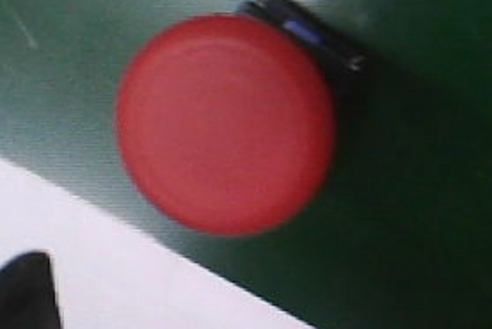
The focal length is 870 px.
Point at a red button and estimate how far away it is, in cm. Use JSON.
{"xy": [226, 114], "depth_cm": 14.8}
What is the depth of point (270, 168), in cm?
14.8
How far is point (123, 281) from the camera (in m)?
0.303
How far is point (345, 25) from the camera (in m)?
0.216
